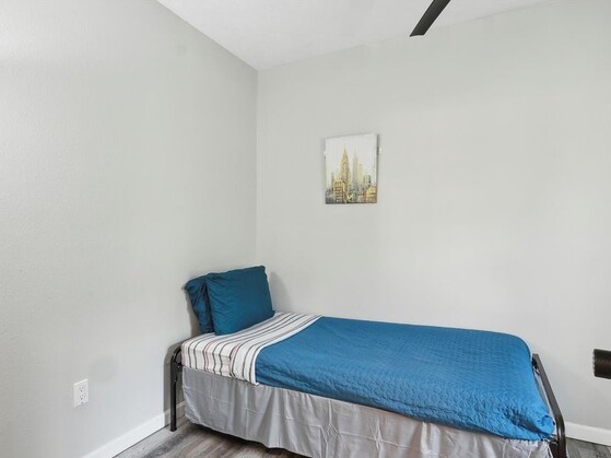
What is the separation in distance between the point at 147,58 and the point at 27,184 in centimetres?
103

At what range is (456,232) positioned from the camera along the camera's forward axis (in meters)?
2.37

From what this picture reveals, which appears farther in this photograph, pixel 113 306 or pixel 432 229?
pixel 432 229

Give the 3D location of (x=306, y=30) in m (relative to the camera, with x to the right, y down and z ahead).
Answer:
(0.01, -1.42, 2.49)

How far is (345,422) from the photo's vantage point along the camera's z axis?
1.70 meters

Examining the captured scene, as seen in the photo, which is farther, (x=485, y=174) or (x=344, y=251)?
(x=344, y=251)

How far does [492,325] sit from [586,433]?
0.76 metres

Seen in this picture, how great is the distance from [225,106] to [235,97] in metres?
0.17

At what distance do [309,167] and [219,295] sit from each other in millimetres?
1278

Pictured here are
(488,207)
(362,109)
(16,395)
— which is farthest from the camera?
(362,109)

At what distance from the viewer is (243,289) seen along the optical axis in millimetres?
2470

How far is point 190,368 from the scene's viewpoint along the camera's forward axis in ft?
7.07

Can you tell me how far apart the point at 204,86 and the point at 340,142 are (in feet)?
3.55

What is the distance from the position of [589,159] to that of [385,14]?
1.56 metres

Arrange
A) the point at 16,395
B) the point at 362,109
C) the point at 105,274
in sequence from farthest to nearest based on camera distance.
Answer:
the point at 362,109 > the point at 105,274 > the point at 16,395

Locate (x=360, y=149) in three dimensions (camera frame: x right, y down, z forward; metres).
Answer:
(0.42, -0.61, 2.66)

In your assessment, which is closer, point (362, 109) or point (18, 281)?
point (18, 281)

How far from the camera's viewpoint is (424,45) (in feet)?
8.15

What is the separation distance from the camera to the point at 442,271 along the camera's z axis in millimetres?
2398

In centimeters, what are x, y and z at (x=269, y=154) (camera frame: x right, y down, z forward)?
(-32, -66, 309)

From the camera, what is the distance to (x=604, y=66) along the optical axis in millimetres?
1998

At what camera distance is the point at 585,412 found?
6.63ft

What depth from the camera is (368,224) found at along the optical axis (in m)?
2.66
